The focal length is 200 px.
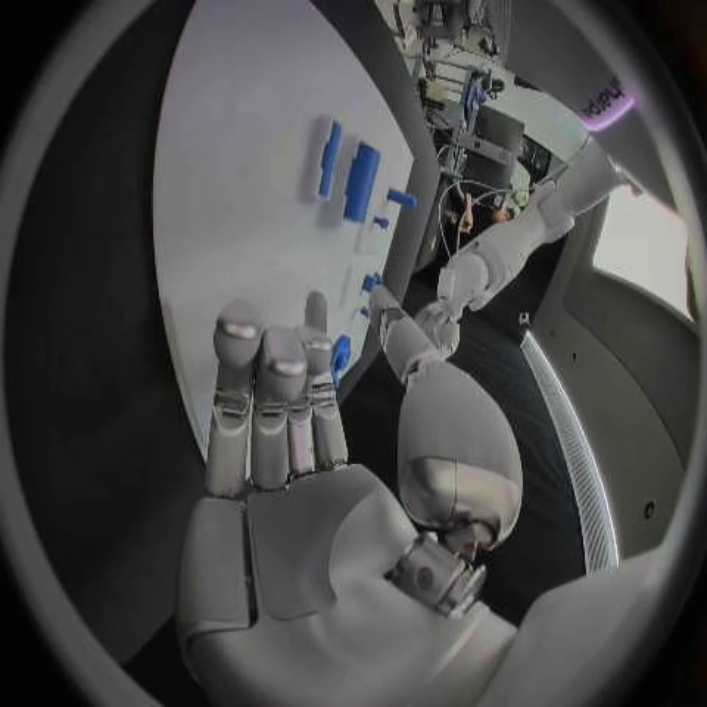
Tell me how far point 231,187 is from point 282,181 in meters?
0.04

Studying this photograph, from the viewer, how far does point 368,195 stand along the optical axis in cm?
16.4

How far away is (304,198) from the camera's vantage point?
0.14 m

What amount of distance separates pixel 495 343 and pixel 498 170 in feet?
5.95

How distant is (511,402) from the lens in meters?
1.29

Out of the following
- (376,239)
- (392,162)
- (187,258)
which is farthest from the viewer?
(376,239)

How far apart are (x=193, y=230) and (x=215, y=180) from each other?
0.03m

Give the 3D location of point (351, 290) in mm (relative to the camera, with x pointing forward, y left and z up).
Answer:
(290, -4, 73)

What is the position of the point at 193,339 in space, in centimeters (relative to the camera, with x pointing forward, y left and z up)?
(10.6, 10.2, 0.7)

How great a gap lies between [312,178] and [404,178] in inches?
9.55

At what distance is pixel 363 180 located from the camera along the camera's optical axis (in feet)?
0.50

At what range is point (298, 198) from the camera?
0.14 metres

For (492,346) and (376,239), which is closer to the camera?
(376,239)

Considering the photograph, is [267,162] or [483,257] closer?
[267,162]

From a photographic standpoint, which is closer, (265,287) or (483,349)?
(265,287)

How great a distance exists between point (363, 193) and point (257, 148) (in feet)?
0.33

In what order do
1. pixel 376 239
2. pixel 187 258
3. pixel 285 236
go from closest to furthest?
pixel 187 258 < pixel 285 236 < pixel 376 239

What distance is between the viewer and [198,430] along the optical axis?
0.13m

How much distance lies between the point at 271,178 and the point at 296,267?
68 millimetres

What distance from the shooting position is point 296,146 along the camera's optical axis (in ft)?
0.36

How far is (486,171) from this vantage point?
838mm

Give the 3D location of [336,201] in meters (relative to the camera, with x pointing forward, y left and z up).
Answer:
(0.173, 0.012, 0.119)

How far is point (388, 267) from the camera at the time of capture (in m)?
0.42
